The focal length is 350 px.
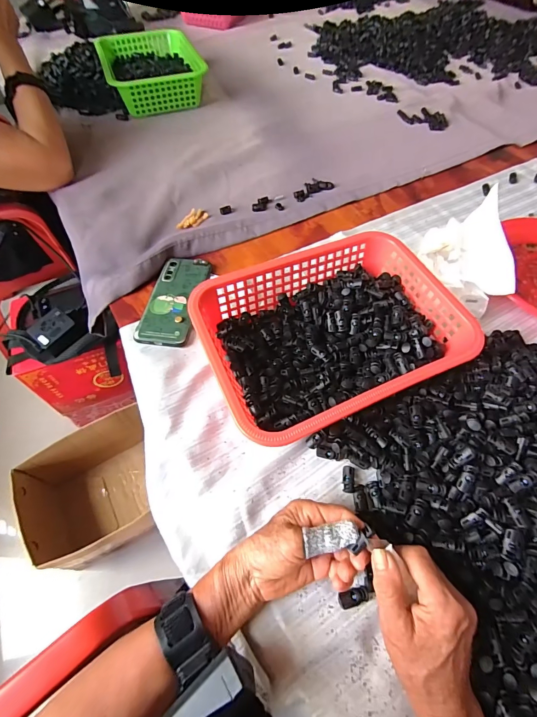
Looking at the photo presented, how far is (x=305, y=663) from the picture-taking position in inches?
11.95

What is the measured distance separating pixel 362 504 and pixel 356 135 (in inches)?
29.60

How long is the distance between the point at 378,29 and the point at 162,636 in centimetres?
138.1

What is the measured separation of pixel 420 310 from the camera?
0.456 meters

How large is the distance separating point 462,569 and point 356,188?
23.56 inches

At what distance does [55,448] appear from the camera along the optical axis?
0.731 metres

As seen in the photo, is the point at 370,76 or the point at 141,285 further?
the point at 370,76

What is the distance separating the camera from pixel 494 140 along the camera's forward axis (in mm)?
739

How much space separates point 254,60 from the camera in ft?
3.125

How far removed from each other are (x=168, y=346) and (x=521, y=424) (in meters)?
0.418

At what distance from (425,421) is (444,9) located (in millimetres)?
1348

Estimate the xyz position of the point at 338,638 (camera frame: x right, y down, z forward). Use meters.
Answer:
(0.062, 0.249, 0.310)

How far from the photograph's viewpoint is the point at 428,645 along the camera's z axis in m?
0.260

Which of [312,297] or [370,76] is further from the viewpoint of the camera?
[370,76]

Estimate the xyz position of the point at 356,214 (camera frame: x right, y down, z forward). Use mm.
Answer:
(156, -255, 620)

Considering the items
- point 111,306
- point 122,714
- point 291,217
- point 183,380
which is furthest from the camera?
point 291,217

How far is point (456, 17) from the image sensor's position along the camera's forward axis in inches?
40.83

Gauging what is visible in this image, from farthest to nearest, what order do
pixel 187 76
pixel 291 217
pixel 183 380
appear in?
pixel 187 76 → pixel 291 217 → pixel 183 380

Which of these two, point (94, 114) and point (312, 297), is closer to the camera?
point (312, 297)

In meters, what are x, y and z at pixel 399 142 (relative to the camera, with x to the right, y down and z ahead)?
(0.283, -0.467, 0.755)

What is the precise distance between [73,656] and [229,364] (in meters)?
0.311

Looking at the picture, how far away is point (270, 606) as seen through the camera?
0.325 m

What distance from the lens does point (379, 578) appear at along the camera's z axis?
28.4cm
